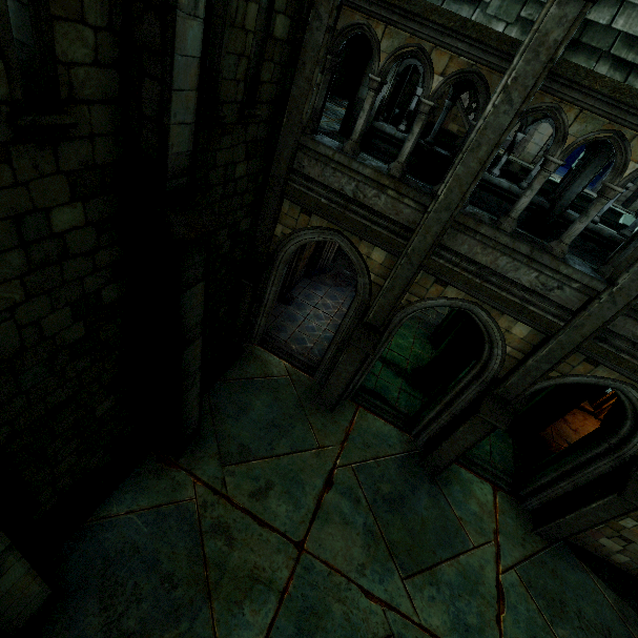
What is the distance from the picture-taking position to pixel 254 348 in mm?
10096

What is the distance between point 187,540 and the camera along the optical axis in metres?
6.17

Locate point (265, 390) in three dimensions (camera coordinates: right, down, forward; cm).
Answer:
(-146, 193, 913)

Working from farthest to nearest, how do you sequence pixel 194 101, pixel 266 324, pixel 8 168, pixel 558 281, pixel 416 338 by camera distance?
pixel 416 338 → pixel 266 324 → pixel 558 281 → pixel 194 101 → pixel 8 168

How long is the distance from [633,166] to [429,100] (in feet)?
10.4

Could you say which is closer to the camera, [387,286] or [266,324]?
[387,286]

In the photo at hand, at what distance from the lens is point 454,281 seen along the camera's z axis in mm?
6557

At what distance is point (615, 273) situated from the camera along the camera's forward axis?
5694 millimetres

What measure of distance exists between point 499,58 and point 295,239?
185 inches

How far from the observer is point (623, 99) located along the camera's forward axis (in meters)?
4.53

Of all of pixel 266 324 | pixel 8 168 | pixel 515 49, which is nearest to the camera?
pixel 8 168

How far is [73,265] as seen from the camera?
3700 mm

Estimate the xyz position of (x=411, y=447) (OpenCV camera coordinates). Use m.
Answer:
(2.55, 3.55, 9.42)

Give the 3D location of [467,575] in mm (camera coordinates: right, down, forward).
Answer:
(3213, 5567, 7447)

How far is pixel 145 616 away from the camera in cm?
530

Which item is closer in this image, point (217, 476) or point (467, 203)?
point (467, 203)

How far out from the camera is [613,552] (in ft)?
28.1

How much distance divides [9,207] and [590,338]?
832 cm

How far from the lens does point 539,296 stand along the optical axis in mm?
6287

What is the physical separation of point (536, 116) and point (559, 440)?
10.5 m

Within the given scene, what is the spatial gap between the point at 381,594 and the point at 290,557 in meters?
1.91

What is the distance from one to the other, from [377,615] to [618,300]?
23.1 feet

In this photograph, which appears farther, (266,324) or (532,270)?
(266,324)
